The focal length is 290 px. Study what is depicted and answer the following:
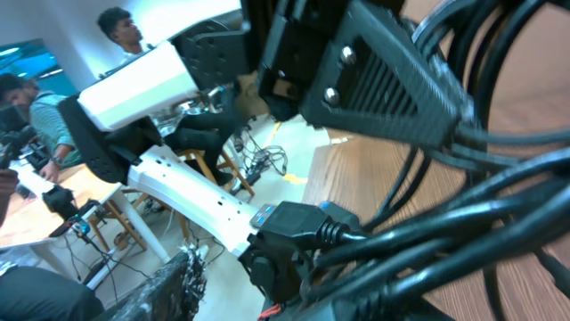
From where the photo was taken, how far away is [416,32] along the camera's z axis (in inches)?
4.95

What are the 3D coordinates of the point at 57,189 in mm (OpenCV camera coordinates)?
(-881, 119, 1123)

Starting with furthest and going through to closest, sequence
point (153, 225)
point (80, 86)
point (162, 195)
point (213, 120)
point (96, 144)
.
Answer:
point (80, 86) > point (153, 225) > point (213, 120) > point (162, 195) > point (96, 144)

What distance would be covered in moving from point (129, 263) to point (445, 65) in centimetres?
257.0

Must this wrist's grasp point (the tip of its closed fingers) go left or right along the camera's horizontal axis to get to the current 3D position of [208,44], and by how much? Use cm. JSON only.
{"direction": "left", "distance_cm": 6.3}

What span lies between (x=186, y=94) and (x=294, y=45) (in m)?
0.180

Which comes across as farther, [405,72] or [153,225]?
[153,225]

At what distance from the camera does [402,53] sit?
118 mm

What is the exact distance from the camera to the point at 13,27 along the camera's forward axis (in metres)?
4.060

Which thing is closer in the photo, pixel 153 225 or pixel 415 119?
pixel 415 119

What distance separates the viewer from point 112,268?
7.318 ft

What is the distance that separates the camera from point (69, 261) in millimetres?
2358

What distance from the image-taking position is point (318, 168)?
85.6 centimetres

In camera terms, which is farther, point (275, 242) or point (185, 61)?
point (275, 242)

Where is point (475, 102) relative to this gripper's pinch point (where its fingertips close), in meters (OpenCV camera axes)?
(0.075, -0.057, 0.017)

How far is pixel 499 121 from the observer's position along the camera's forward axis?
73.4cm

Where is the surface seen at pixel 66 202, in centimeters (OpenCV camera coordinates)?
(-86.5, 17.4, 114.7)

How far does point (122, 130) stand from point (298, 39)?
32.9cm

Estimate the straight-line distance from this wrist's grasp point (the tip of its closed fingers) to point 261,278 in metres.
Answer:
0.353

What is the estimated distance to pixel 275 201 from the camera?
239.6 cm

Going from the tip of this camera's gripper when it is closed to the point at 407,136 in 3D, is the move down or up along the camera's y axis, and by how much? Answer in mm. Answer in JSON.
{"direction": "up", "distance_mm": 44}

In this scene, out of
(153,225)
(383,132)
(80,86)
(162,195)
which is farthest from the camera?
(80,86)

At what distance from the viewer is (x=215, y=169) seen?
2.149m

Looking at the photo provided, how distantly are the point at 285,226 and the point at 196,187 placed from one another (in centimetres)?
13.9

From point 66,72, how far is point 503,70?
18.081 feet

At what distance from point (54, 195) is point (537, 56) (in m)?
1.625

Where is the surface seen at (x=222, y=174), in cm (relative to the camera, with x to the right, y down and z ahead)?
(-46.1, 11.5, 220.8)
